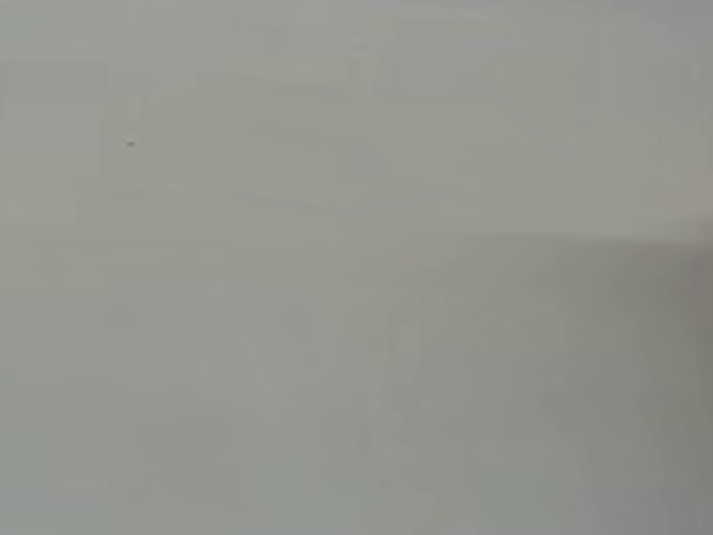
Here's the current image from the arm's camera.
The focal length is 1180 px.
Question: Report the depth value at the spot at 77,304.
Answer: 42 centimetres.

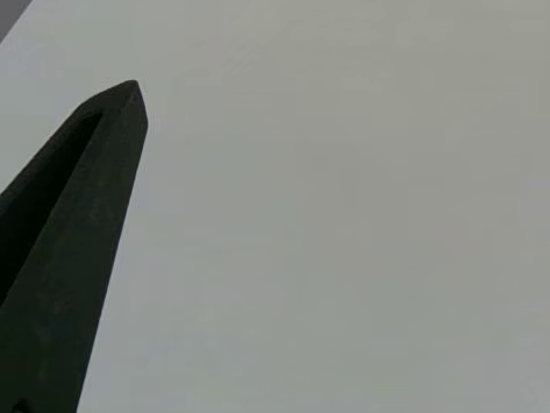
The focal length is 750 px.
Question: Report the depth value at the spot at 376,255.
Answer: 34 centimetres.

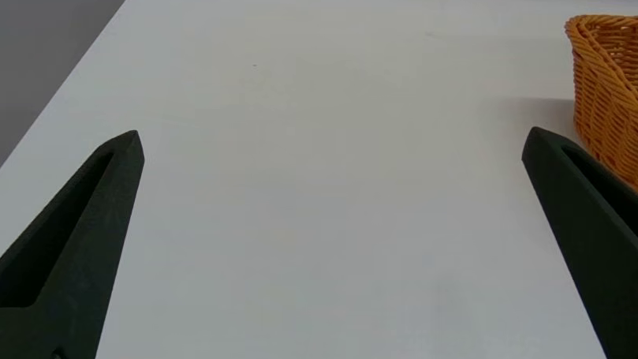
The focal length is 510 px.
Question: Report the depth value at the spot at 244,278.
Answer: 33 centimetres.

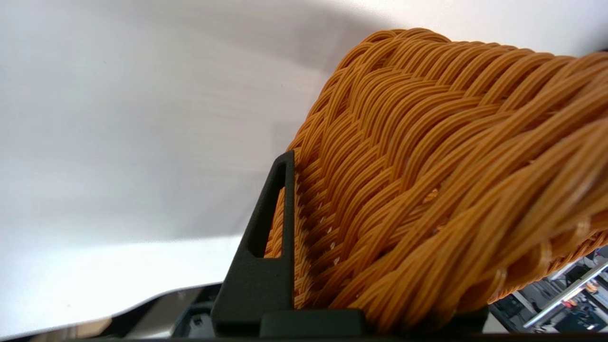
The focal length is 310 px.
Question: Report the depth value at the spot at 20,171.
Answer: 17 centimetres.

